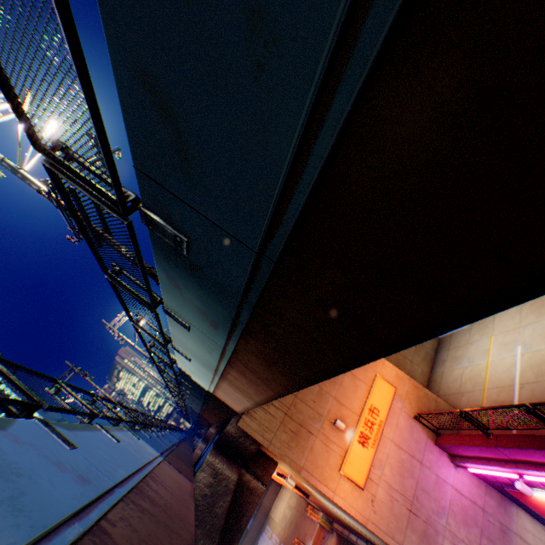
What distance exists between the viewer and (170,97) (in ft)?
5.03

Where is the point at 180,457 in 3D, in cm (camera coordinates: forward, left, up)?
(1114, 374, -757)

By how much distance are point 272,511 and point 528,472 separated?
75.5 feet

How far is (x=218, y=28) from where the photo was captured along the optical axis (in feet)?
3.76

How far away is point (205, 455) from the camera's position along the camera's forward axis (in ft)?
36.0

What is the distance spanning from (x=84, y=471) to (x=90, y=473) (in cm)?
11

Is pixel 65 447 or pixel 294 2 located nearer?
pixel 294 2

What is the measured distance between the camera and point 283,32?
1025 mm

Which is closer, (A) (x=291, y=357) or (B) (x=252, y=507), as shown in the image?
(A) (x=291, y=357)

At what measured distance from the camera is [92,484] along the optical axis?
113 inches

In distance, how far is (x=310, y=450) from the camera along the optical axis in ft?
35.8

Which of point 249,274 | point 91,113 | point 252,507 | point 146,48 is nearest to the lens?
point 146,48

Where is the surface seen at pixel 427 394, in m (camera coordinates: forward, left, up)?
(13.35, -7.57, -5.99)

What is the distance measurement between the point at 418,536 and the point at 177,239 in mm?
14494

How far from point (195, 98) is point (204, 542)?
12738 mm

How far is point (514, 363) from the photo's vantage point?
486 inches

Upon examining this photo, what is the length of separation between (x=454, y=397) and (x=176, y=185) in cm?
1742

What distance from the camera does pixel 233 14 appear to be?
108 cm

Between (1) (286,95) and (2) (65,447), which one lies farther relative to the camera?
(2) (65,447)

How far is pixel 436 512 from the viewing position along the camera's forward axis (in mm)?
10945

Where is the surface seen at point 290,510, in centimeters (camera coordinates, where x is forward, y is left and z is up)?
(2189, -147, -1912)

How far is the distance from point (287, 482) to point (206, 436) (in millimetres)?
12879

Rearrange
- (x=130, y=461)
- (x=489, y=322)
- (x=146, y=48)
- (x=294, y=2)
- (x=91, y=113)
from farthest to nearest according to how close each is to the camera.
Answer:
(x=489, y=322)
(x=130, y=461)
(x=91, y=113)
(x=146, y=48)
(x=294, y=2)
